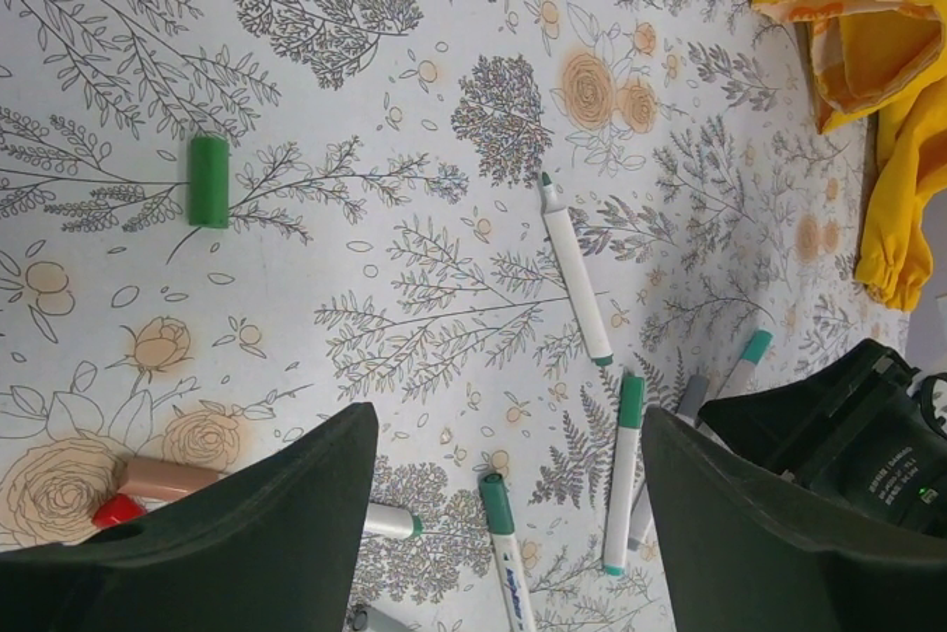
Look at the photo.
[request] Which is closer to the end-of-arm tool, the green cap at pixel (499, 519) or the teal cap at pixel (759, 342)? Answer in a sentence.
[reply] The hand is nearer to either the green cap at pixel (499, 519) or the teal cap at pixel (759, 342), and that one is the green cap.
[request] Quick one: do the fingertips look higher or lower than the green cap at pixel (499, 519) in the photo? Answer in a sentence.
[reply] In the photo, the fingertips appear higher than the green cap at pixel (499, 519).
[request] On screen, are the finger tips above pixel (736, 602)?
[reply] Yes.
